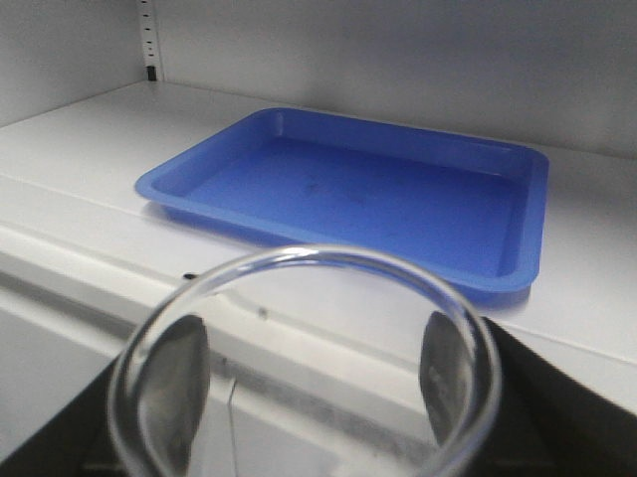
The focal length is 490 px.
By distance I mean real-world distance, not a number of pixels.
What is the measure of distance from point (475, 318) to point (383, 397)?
17.8 centimetres

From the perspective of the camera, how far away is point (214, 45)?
743mm

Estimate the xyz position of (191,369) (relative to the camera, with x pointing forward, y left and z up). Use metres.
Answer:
(0.109, 0.028, -0.032)

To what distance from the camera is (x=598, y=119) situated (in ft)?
1.880

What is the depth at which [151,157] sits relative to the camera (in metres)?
0.550

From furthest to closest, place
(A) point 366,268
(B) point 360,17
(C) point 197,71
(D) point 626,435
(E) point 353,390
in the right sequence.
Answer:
(C) point 197,71 > (B) point 360,17 > (E) point 353,390 > (A) point 366,268 > (D) point 626,435

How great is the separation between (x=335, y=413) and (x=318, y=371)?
28 mm

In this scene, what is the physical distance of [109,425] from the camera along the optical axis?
0.077m

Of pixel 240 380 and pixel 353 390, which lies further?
pixel 240 380

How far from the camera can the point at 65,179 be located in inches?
19.60

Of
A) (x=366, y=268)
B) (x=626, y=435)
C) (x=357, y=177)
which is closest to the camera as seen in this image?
(x=626, y=435)

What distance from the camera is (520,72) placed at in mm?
585

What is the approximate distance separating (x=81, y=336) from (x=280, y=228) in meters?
0.191

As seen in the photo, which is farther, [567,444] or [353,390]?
[353,390]

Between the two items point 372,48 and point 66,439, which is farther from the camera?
point 372,48

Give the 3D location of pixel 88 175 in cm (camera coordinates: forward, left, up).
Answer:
(50.7, 23.5, 4.9)

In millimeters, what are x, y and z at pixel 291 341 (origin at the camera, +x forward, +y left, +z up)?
(280, 15, -67)

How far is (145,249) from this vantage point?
39.3cm

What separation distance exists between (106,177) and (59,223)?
9.1 centimetres

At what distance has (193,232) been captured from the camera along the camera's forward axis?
41.5 centimetres

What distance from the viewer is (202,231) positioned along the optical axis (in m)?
0.416

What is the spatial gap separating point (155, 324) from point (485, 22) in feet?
1.921

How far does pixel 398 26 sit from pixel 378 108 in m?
0.108
